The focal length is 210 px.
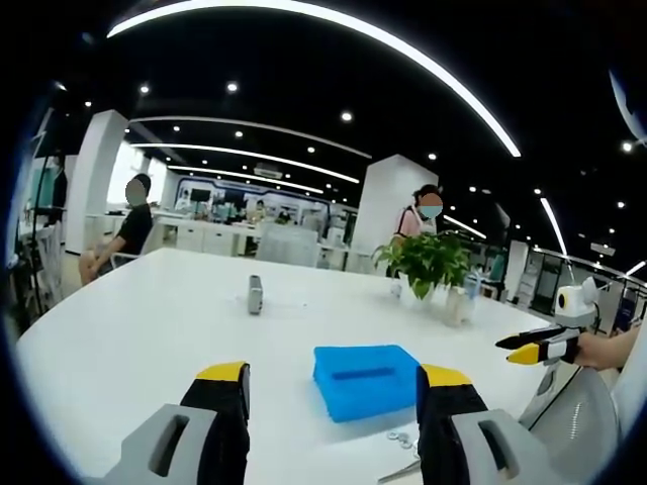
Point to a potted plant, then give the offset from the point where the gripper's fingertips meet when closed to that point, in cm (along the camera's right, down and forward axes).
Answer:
[425, 265], offset (32.1, -4.9, 60.3)

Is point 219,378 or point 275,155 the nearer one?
point 219,378

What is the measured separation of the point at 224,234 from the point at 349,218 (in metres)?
3.087

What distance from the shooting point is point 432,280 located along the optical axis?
0.713 metres

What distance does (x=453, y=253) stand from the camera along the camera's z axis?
2.276 ft

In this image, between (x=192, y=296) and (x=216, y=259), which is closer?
(x=192, y=296)

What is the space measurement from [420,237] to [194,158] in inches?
240.38

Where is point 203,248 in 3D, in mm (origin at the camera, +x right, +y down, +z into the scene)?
(-1572, -176, 2211)

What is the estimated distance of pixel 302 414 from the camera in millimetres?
225

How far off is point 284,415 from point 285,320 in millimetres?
293

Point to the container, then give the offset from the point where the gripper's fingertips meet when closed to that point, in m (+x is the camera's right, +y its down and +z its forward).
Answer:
(364, 379), offset (0.048, 0.143, 0.211)

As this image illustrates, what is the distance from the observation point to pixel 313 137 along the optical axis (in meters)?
3.357

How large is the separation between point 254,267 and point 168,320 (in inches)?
24.11

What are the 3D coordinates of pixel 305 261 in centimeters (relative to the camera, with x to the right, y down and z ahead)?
(-23.4, -1.1, 172.0)

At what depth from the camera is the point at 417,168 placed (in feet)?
10.189

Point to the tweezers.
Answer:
[400,473]

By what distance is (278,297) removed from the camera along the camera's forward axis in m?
0.642

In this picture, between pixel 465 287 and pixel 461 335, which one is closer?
pixel 461 335

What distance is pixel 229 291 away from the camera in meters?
0.586

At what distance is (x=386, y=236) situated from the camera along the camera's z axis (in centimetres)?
304.1
